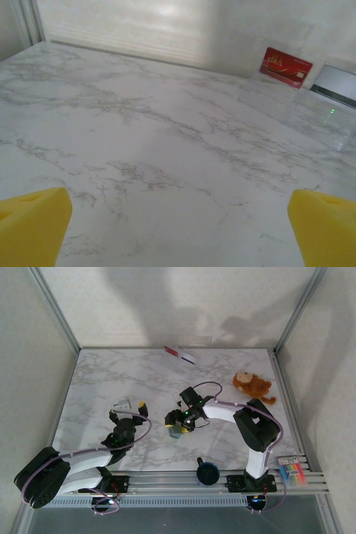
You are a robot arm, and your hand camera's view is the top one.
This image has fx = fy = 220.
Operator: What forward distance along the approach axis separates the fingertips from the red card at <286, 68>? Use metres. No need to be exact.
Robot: Around 0.35m to go.
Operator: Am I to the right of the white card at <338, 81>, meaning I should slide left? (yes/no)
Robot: no
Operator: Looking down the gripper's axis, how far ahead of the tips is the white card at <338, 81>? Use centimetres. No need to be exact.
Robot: Something like 30cm.
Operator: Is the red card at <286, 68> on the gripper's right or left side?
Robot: right
